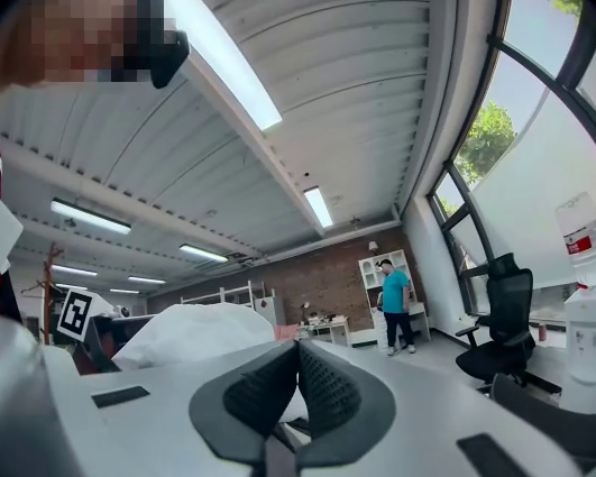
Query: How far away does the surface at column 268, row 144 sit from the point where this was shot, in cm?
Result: approx. 203.7 centimetres
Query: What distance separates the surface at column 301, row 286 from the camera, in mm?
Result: approx. 4945 millimetres
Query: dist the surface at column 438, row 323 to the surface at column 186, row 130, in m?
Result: approx. 5.670 metres
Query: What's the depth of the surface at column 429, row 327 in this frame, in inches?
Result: approx. 129.5 inches
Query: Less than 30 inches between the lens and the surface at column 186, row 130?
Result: no
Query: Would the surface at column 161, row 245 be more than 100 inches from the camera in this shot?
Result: yes
